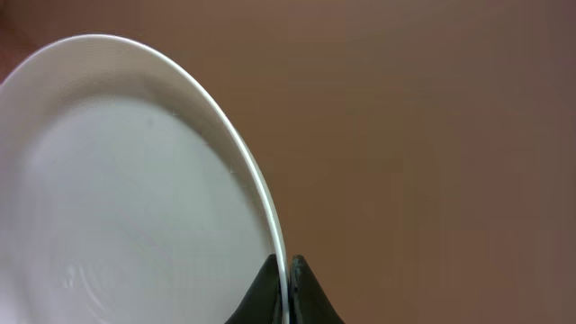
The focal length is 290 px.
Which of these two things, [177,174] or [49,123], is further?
[49,123]

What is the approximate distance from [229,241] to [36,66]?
11.8 cm

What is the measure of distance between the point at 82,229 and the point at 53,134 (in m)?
0.048

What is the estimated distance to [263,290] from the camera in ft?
0.223

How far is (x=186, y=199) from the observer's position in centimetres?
11.8

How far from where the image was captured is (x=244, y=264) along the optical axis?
110mm

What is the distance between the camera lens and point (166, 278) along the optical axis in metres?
0.123

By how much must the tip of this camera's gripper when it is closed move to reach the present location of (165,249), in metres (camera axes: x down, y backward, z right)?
(0.002, -0.027, -0.050)

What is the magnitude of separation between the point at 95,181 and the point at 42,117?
4.3cm

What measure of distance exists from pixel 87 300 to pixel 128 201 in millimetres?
55

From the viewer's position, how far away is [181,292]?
0.121 m

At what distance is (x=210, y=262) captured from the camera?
11.5 cm

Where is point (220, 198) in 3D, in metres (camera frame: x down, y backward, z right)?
(0.015, -0.113, -0.025)

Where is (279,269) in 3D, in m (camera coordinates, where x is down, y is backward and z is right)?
(0.031, -0.083, -0.002)

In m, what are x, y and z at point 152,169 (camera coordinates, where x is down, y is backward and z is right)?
(0.004, -0.123, -0.056)

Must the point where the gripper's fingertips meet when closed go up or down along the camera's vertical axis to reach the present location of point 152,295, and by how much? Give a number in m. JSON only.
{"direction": "down", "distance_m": 0.024}

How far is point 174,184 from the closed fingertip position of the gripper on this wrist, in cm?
5.7

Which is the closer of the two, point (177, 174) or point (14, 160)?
point (177, 174)

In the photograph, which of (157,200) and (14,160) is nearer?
(157,200)

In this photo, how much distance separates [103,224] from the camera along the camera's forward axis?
133 millimetres

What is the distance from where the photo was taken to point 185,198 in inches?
4.64

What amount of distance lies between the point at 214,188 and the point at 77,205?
0.253 feet

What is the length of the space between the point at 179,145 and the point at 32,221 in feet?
0.328

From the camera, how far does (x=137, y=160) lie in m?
0.125
